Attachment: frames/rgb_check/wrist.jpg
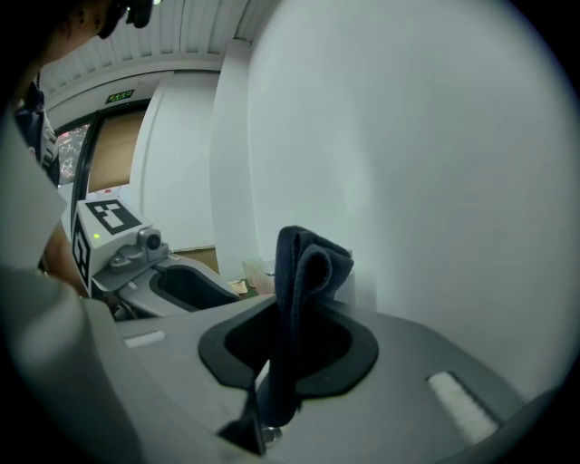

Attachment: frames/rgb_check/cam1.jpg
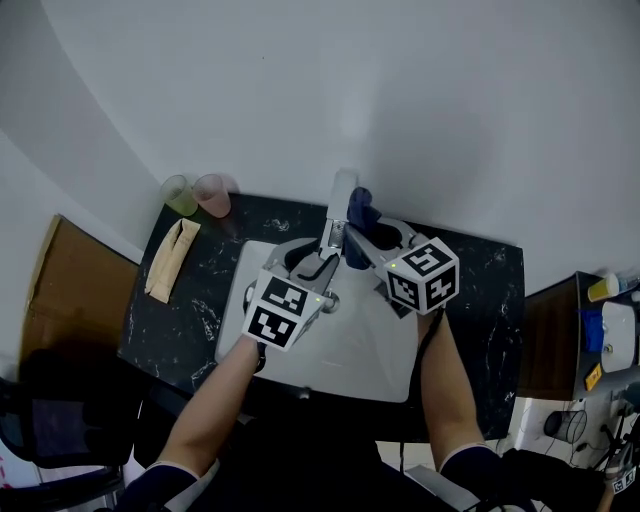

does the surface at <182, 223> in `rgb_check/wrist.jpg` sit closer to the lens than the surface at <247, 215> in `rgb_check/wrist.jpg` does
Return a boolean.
false
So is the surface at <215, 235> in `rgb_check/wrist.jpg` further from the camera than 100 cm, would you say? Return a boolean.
false
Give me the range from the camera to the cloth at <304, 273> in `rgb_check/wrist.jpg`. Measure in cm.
~8.5 cm
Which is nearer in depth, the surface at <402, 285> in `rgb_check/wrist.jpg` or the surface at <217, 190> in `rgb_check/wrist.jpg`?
the surface at <402, 285> in `rgb_check/wrist.jpg`
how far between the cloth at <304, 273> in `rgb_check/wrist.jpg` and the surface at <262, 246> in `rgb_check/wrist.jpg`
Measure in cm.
~51.2 cm
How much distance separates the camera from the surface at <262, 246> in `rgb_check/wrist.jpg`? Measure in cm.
~57.7 cm
